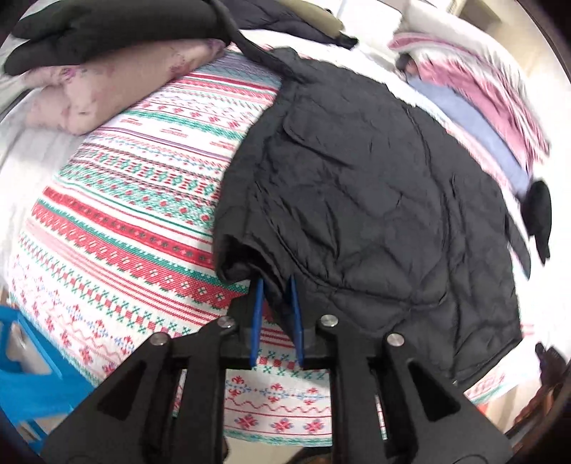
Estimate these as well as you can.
the surface at <209, 215> or the surface at <254, 78> farther away: The surface at <254, 78>
which farther the surface at <256, 194> vs the surface at <419, 200>: The surface at <419, 200>
estimated depth of the surface at <108, 110>: 7.7 inches
the surface at <158, 171> camera distance: 8.1 inches
depth reading for the surface at <240, 322>: 3.1 inches
